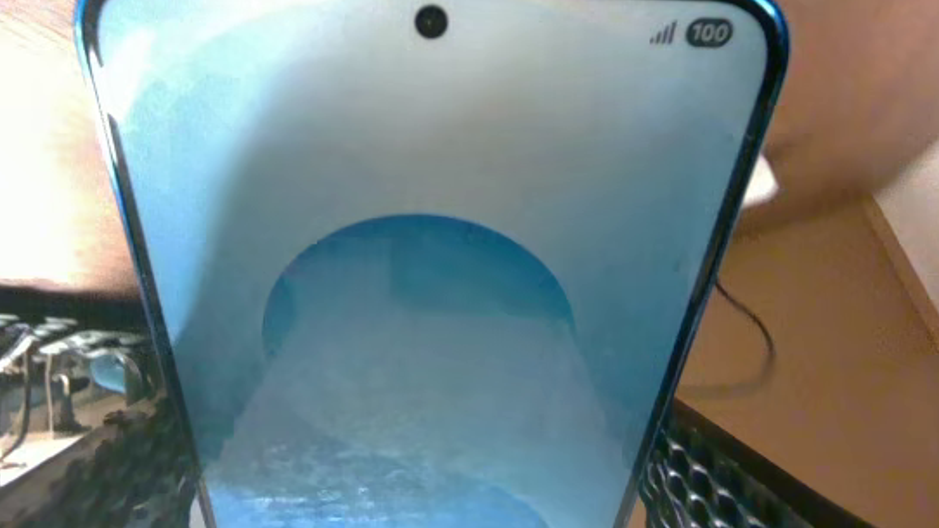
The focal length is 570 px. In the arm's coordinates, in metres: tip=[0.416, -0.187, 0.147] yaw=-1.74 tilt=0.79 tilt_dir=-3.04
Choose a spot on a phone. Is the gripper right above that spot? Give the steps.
Phone: at (430, 151)
Spot straight below the gripper: (423, 423)
Offset right in the image ≈ 0.008 m
Offset up in the image ≈ 0.044 m
Image right, in the arm's axes = (cos(yaw), sin(yaw)) = (cos(-1.74), sin(-1.74)) = (-0.168, -0.986)
Image up, in the arm's axes = (-sin(yaw), cos(yaw)) = (0.986, -0.168)
Move = offset right × image right + offset up × image up = 0.008 × (-0.168, -0.986) + 0.044 × (0.986, -0.168) = (0.042, -0.015) m
Target = tip + move = (0.416, -0.187) + (0.042, -0.015) = (0.458, -0.202) m
Distance to move = √(0.042² + (-0.015)²) = 0.045 m
Lined up (within 0.02 m)? 0.045 ≥ 0.02, so no
